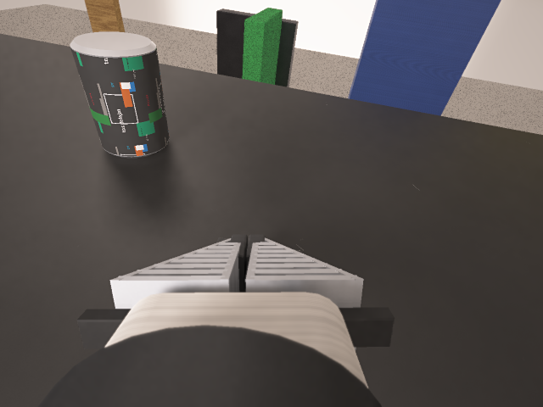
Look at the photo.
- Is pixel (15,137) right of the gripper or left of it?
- left
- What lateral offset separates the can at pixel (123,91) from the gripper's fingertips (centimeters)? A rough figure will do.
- left 13 centimeters
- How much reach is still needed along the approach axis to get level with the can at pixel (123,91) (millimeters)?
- around 164 millimeters
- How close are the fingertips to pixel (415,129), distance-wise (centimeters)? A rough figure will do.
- around 43 centimeters
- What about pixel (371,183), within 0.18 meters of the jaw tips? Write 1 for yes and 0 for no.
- 0
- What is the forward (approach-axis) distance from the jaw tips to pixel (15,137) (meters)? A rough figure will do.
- around 0.21 meters
